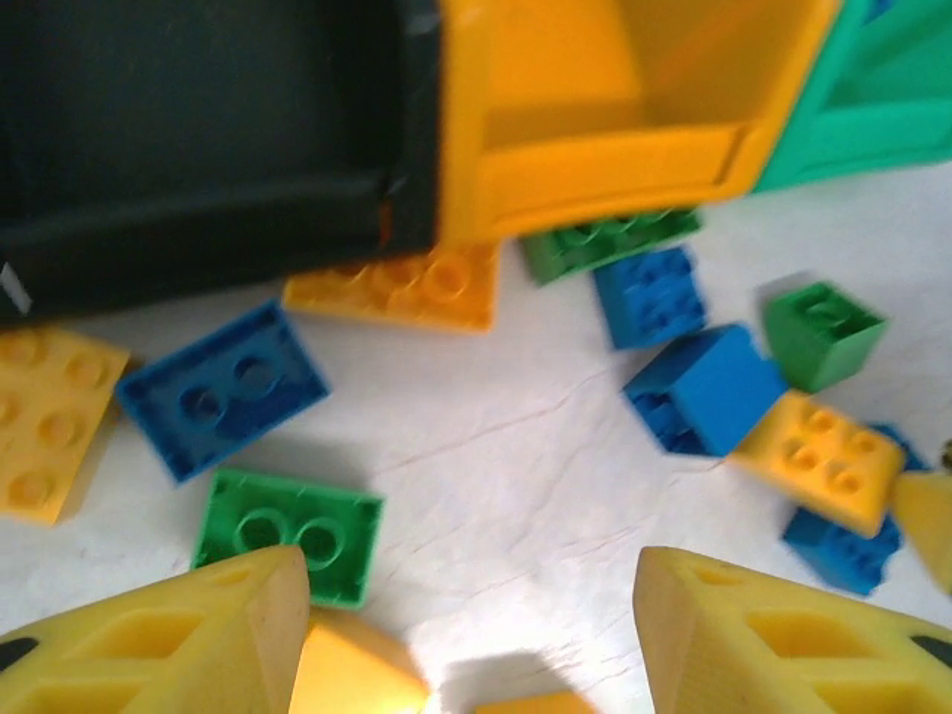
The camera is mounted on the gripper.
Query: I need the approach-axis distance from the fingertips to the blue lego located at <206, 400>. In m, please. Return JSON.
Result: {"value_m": 0.073}
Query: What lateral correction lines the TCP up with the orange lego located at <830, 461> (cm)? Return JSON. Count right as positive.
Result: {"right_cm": 13.3}
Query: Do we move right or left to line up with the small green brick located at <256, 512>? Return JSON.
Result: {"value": "left"}
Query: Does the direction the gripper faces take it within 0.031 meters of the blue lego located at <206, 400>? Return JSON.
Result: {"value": false}
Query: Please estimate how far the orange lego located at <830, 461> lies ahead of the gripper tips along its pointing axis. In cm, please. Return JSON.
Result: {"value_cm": 10.6}
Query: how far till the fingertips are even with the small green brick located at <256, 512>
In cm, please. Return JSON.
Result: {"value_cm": 5.8}
